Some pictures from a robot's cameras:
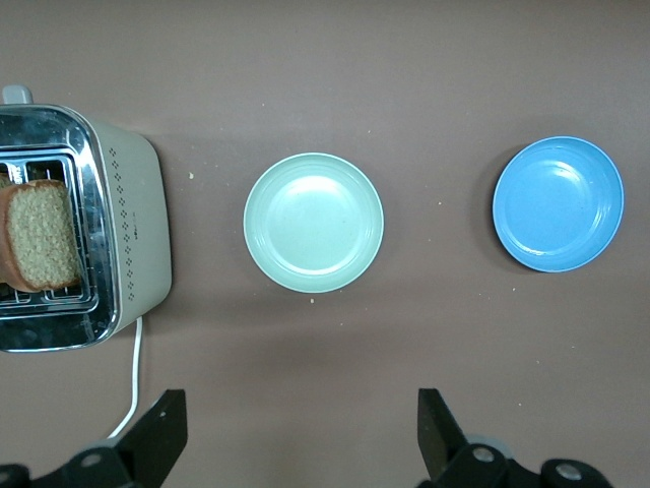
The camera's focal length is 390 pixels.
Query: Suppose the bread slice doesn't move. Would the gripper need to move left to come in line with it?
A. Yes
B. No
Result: A. Yes
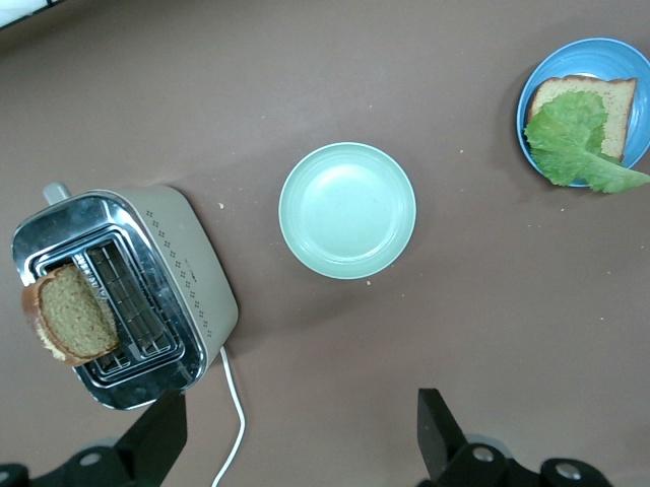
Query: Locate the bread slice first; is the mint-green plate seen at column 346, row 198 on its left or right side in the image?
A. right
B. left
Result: A. right
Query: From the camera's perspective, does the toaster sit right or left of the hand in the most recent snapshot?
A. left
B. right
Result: A. left
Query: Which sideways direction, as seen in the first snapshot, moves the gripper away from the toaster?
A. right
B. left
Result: A. right
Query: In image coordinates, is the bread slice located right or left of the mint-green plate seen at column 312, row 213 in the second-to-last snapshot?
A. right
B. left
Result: B. left
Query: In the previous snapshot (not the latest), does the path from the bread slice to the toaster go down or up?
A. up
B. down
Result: A. up
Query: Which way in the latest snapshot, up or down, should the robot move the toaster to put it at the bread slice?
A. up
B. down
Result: B. down
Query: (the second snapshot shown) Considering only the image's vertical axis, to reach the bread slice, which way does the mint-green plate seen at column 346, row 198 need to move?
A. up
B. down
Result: B. down
